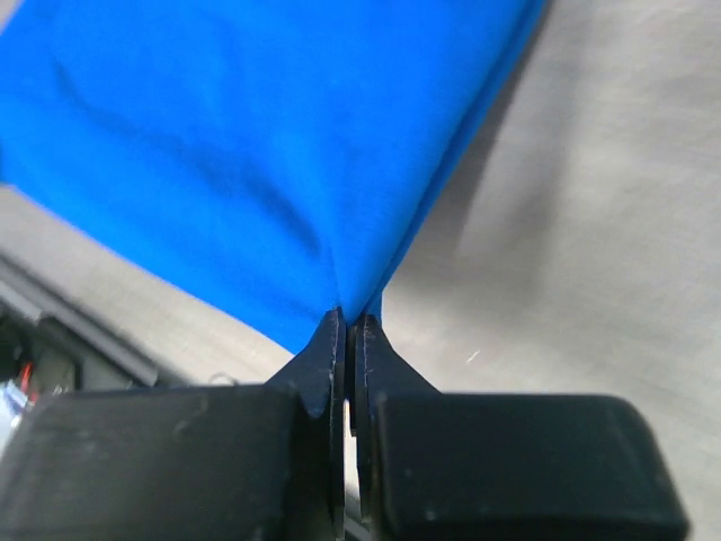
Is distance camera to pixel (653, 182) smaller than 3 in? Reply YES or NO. NO.
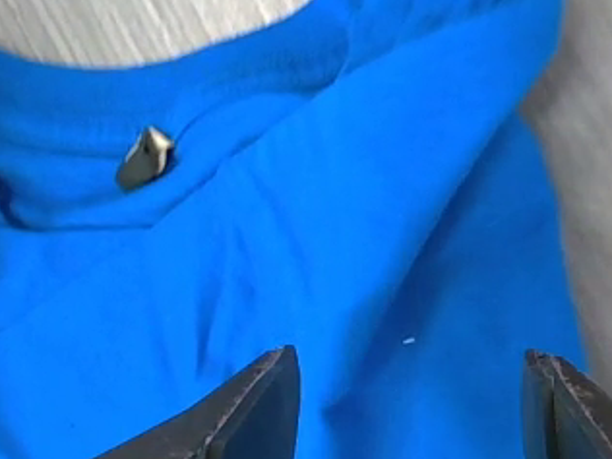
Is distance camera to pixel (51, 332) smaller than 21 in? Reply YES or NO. YES.
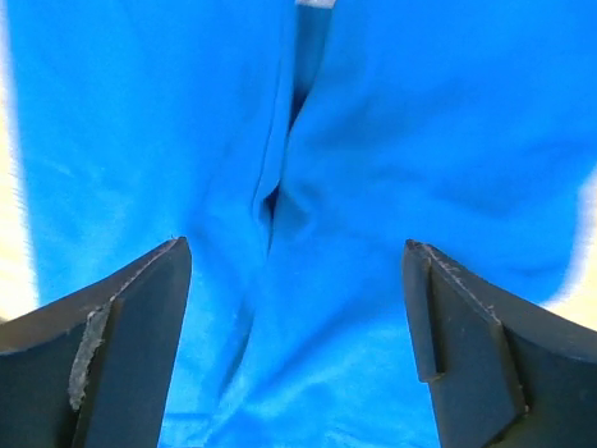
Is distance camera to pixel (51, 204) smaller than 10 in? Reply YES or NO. YES.
